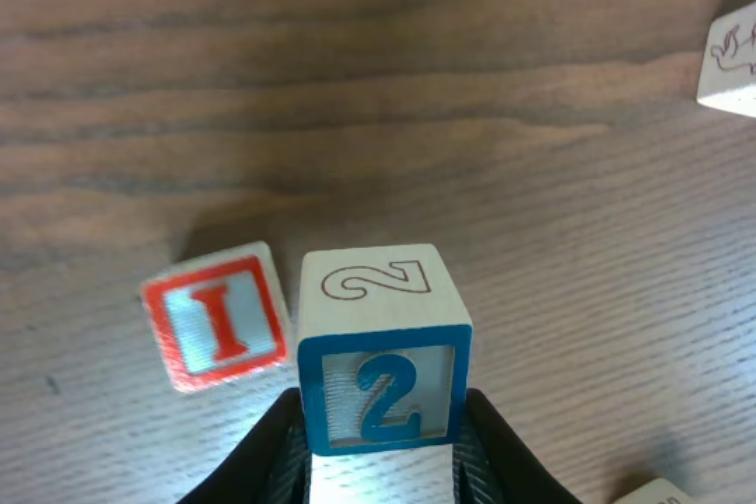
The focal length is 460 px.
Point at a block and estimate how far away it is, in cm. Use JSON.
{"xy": [382, 317], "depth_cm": 7.8}
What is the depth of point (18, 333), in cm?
13.4
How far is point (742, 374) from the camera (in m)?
0.184
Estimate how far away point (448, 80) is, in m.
0.148
